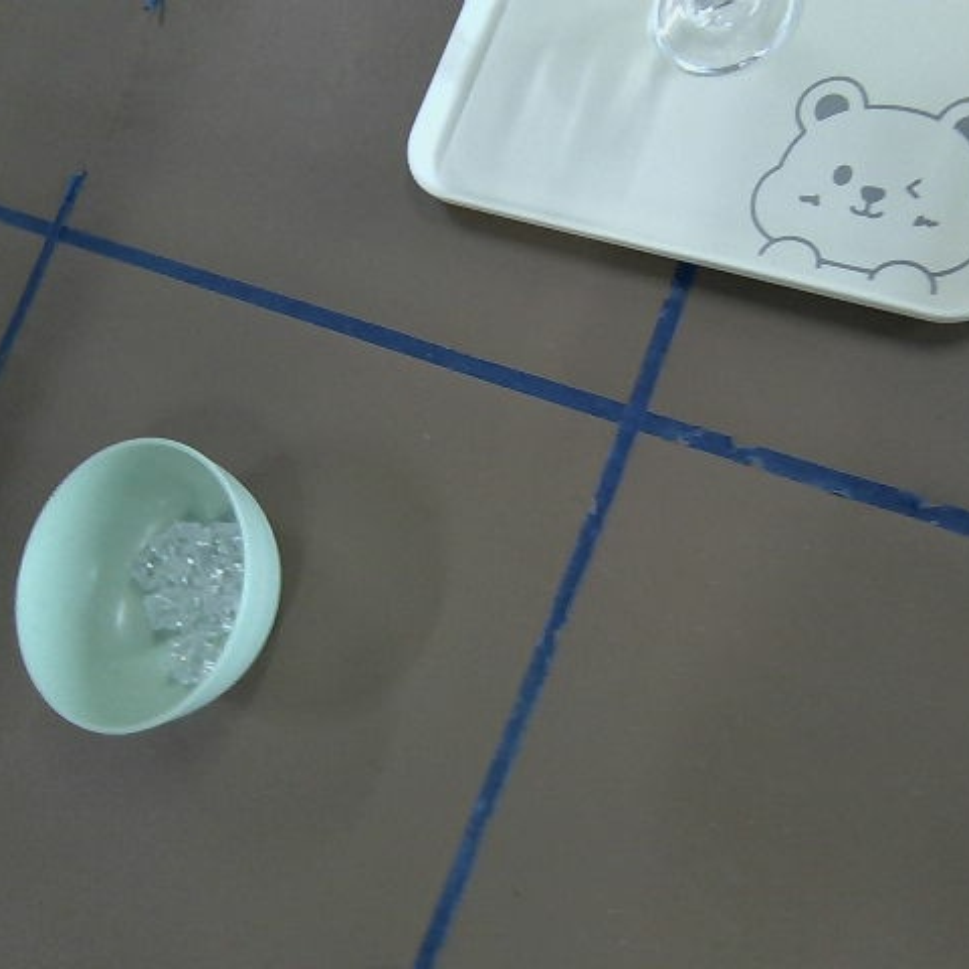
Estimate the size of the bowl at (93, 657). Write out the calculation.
Actual size ~ 13.9 cm
Edges: (39, 691), (243, 486)
Apparent size = sqrt((243 - 39)**2 + (691 - 486)**2) = 289 px
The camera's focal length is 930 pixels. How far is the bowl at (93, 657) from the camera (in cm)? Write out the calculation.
Depth = focal length * actual size / apparent size = 930 * 13.9 / 289 = 44.7 cm
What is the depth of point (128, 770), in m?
0.477
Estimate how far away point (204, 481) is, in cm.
46.2
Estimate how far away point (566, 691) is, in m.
0.410
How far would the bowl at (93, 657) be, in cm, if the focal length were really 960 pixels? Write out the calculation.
Depth = focal length * actual size / apparent size = 960 * 13.9 / 289 = 46.2 cm
